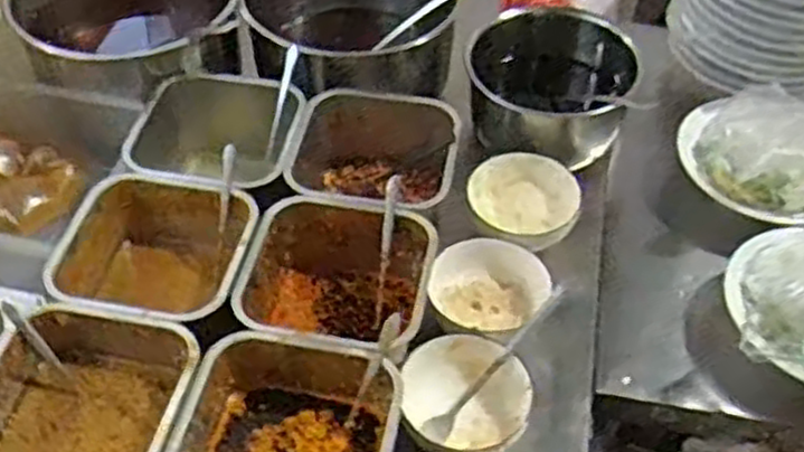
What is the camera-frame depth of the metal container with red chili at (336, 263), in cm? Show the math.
Edge pixels: (241, 272), (429, 272)
Real size parallel to the image plane ~ 17.0 cm
Size in the image = 429 - 241 = 188 px
Focal length ~ 860 px
Depth = focal length * real size / size in the image = 860 * 17.0 / 188 = 77.8 cm
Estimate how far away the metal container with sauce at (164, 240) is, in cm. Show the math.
Edge pixels: (65, 231), (240, 263)
Real size parallel to the image plane ~ 16.4 cm
Size in the image = sqrt((240 - 65)**2 + (263 - 231)**2) = 178 px
Depth = focal length * real size / size in the image = 860 * 16.4 / 178 = 79.2 cm
